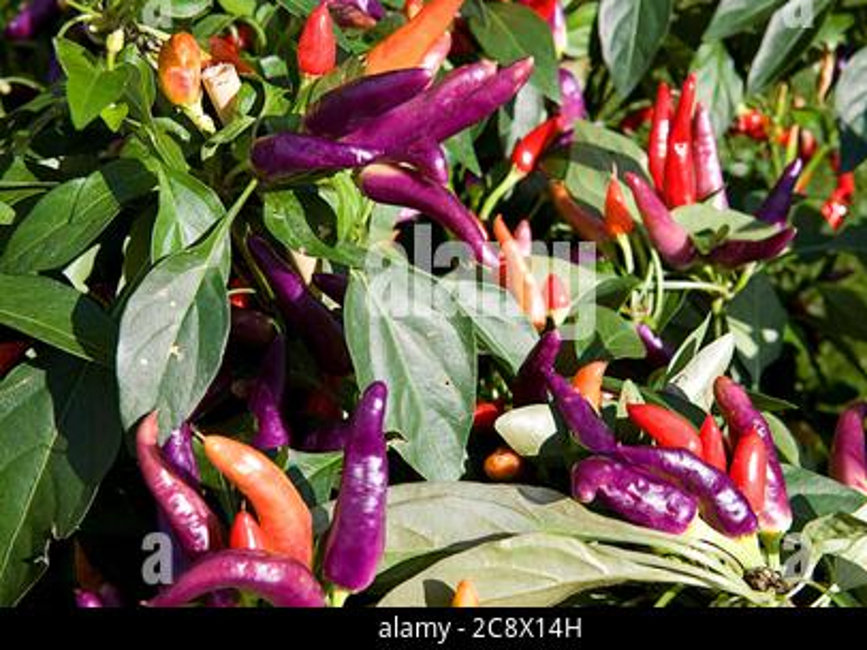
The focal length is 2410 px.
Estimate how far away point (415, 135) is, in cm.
61.7
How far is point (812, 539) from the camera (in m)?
0.591
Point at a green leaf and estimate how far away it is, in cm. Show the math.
Pixel: (415, 362)
Edges: (372, 255), (455, 477)
Size in pixels = sqrt((455 - 372)^2 + (477 - 255)^2) = 237 px
True size: about 6.1 cm
Distance from the camera = focal length * true size / size in pixels = 2410 * 6.1 / 237 = 62.0 cm
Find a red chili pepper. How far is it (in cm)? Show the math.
Pixel: (682, 150)
Edges: (678, 206), (690, 75)
Size in pixels = sqrt((690 - 678)^2 + (206 - 75)^2) = 132 px
True size: about 4.2 cm
Distance from the camera = focal length * true size / size in pixels = 2410 * 4.2 / 132 = 76.7 cm
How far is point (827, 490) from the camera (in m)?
0.634
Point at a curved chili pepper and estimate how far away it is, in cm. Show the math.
Pixel: (361, 499)
Edges: (349, 589), (376, 381)
Size in pixels = sqrt((376 - 349)^2 + (589 - 381)^2) = 210 px
True size: about 4.9 cm
Distance from the camera = focal length * true size / size in pixels = 2410 * 4.9 / 210 = 56.2 cm
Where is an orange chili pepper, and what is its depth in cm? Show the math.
Pixel: (265, 497)
Edges: (218, 437), (312, 559)
Size in pixels = sqrt((312 - 218)^2 + (559 - 437)^2) = 154 px
True size: about 3.6 cm
Distance from the camera = focal length * true size / size in pixels = 2410 * 3.6 / 154 = 56.3 cm
